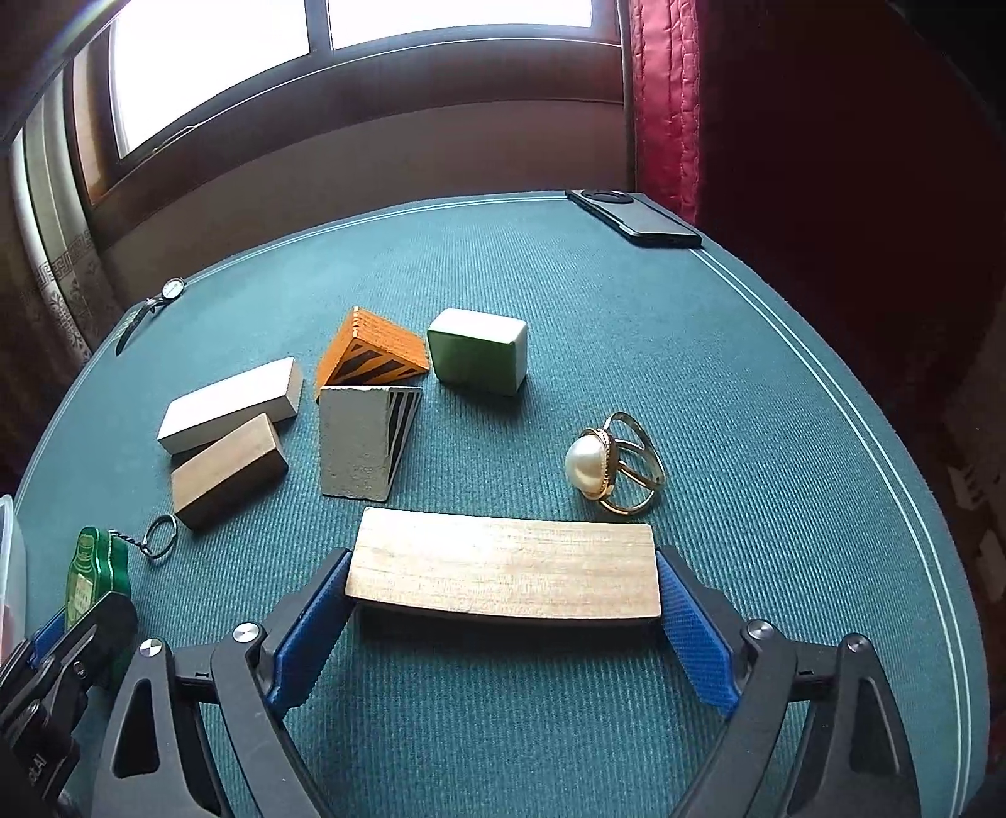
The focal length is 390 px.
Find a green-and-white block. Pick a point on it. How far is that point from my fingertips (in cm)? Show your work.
Where the fingertips would meet: pixel (508, 549), depth ≈ 12.9 cm
Green-and-white block: pixel (480, 350), depth ≈ 15.7 cm
Ahead = object depth − fingertip depth = 15.7 − 12.9 = 2.8 cm
Right of the fingertips ≈ -1.2 cm
Down from the fingertips ≈ -7.4 cm
Distance = √(ahead² + right² + down²) = √(2.8² + (-1.2)² + (-7.4)²) = 8.0 cm
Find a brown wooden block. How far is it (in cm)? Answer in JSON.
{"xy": [246, 458], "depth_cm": 13.7}
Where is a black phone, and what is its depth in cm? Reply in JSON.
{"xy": [641, 223], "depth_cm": 30.1}
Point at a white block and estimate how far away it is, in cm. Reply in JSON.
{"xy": [197, 418], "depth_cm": 15.2}
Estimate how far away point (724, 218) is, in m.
0.329
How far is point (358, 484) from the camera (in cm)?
13.8
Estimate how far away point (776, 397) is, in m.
0.167
